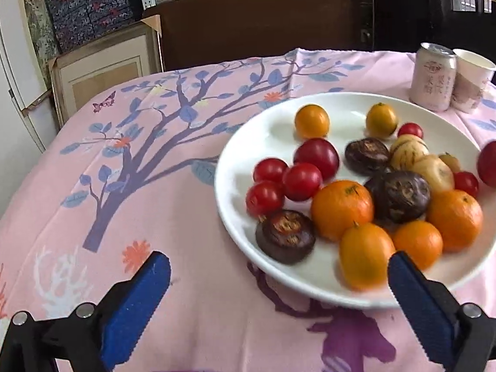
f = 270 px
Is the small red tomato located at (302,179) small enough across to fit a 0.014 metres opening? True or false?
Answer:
false
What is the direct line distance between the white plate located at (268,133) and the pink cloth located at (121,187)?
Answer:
roughly 0.176 metres
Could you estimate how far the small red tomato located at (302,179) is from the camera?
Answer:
roughly 0.194 metres
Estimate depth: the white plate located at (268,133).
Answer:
roughly 0.276 metres
